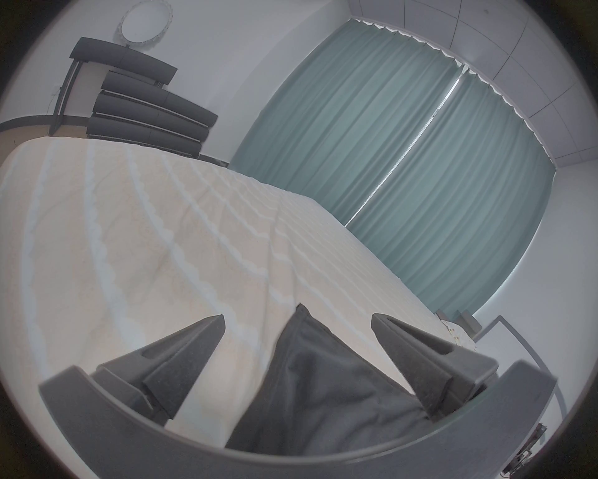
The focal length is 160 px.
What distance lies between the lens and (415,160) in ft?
3.766

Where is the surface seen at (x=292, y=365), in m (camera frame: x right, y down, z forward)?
(-0.005, 0.114, 0.124)

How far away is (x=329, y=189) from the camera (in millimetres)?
1517

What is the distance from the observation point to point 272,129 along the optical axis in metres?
1.657

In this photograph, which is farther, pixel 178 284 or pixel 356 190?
pixel 356 190

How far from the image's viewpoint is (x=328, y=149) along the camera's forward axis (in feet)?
4.779

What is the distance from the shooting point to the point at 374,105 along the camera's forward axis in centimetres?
118.2

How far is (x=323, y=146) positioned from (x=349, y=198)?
59.0cm

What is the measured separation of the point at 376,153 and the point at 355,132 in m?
0.287

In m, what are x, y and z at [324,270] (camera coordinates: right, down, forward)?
(0.055, 0.067, 0.345)

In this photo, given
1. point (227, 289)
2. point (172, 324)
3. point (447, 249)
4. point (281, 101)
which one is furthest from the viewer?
point (281, 101)

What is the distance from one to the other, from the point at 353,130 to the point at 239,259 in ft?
5.447

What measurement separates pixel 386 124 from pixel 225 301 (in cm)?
176.3

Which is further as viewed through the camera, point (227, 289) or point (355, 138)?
point (355, 138)

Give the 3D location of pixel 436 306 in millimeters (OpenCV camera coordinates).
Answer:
(1382, 677, 1242)

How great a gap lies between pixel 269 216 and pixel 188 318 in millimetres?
304

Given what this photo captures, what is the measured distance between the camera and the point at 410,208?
1241 mm

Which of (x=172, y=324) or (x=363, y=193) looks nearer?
(x=172, y=324)

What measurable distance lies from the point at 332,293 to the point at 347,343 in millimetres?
101

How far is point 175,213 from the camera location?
0.613 feet

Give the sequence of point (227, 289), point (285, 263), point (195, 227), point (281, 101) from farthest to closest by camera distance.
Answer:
point (281, 101) → point (285, 263) → point (195, 227) → point (227, 289)

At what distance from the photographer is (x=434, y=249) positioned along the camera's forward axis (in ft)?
3.923

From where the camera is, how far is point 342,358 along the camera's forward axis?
0.166 m
